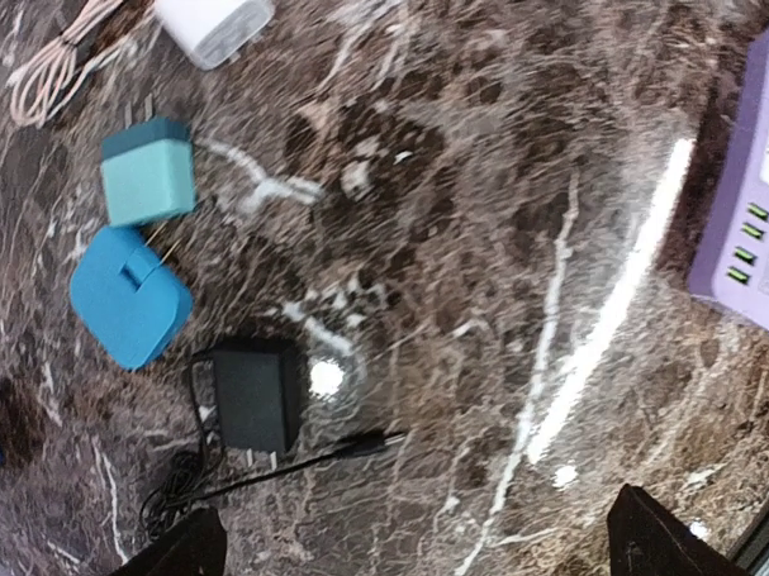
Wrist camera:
For the fingertips to be even with the teal plug, the arm must advance 11cm.
Horizontally, the blue plug adapter @ 131,300 is offset from the gripper to the left.
For alignment with the teal plug, the direction of travel is left.
The up/down offset of the teal plug from the tool axis, in the end effector's frame, is 7cm up.
To point straight at the blue plug adapter @ 131,300, the robot's hand shifts in its camera picture up.
The along-axis distance from the fingertips to the blue plug adapter @ 131,300 works out to 11cm.
